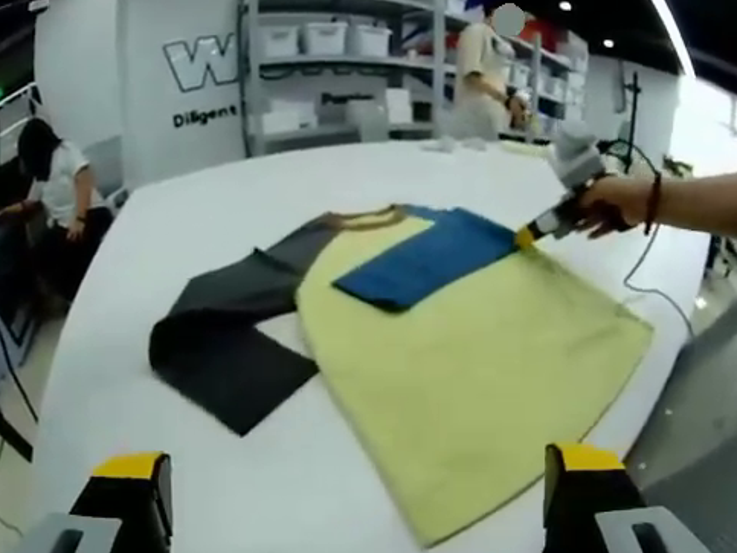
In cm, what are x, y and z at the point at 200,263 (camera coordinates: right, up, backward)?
(-22.7, 2.1, -40.0)

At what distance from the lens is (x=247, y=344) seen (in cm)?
27.1

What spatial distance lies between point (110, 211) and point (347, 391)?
6.429ft

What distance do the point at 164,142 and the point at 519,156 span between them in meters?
2.450

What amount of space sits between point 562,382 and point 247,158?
9.106 feet

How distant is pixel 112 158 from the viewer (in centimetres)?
141.8

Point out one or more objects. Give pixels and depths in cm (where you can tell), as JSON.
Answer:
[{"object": "white table", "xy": [243, 517], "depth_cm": 14.4}, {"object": "cable", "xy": [644, 255]}]

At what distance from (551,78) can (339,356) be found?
4.620m

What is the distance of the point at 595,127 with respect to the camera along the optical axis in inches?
161.42

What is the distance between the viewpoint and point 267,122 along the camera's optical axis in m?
1.918

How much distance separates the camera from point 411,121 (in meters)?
2.537

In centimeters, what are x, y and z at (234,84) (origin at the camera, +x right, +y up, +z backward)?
(-105.8, 158.1, -214.1)

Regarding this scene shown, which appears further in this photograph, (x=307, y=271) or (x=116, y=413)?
(x=307, y=271)

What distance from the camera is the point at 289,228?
0.490 meters

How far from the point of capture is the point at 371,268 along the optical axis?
0.377 metres

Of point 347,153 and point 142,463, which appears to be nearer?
point 142,463

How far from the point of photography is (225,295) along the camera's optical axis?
1.068 ft

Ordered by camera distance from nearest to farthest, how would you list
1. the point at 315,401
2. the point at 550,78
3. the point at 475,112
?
the point at 315,401, the point at 475,112, the point at 550,78
